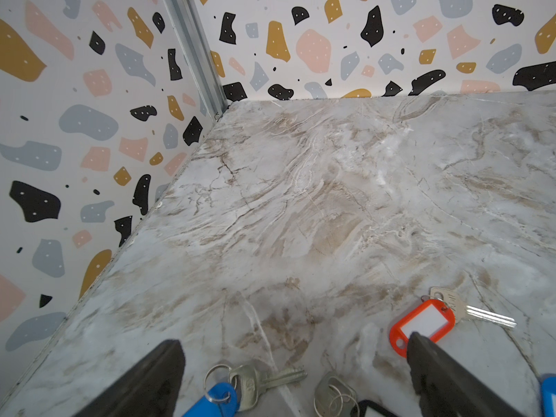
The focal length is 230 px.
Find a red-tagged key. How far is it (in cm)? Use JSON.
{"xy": [430, 320], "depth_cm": 16.4}
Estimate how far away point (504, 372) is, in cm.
14.4
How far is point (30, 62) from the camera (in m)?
0.22
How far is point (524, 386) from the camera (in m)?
0.14
